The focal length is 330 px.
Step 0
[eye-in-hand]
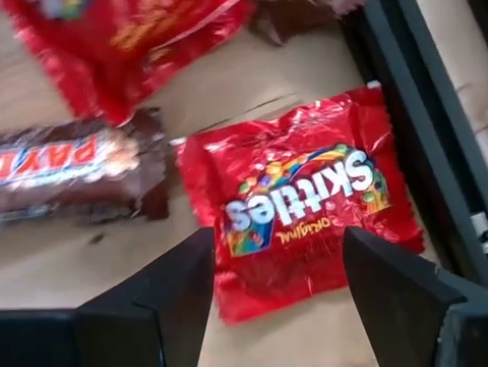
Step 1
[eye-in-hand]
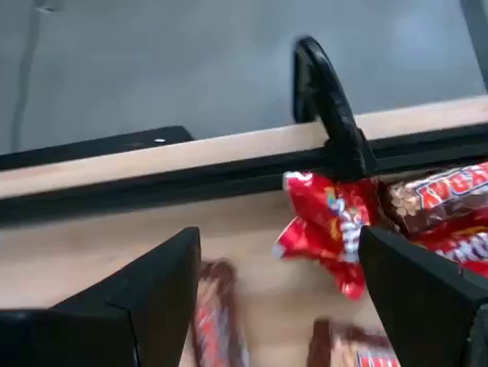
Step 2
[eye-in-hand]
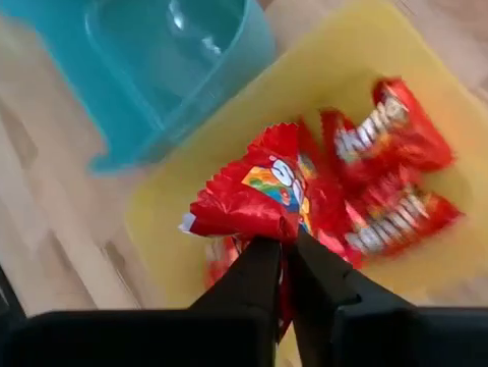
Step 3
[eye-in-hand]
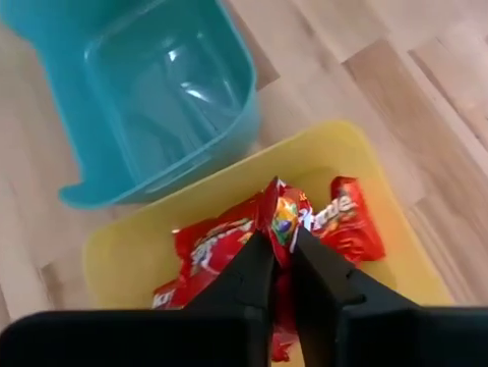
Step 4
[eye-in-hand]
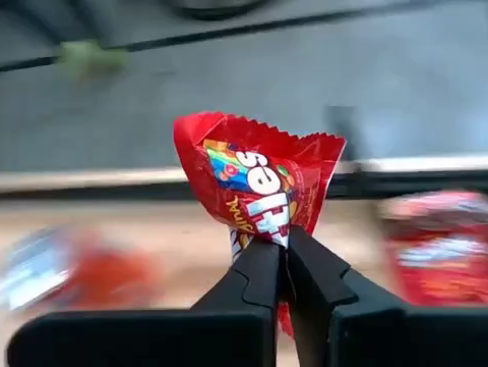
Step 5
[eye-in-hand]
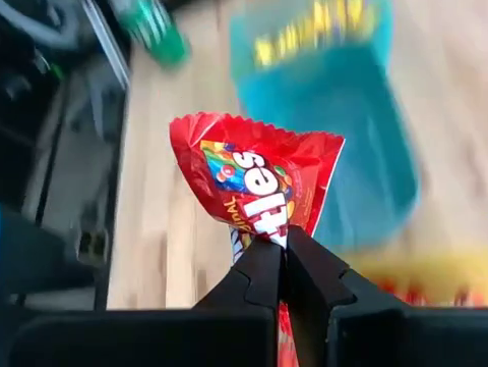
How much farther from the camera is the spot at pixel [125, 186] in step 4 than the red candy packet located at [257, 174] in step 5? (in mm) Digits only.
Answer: 287
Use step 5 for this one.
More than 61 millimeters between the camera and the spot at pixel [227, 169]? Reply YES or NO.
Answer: YES.
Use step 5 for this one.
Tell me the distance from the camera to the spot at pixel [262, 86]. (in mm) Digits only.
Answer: 366
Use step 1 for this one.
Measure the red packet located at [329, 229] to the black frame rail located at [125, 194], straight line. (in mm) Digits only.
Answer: 137
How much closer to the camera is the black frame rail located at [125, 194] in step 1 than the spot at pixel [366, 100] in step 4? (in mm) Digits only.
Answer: 1120
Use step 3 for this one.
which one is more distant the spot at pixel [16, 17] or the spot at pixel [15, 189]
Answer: spot at pixel [15, 189]
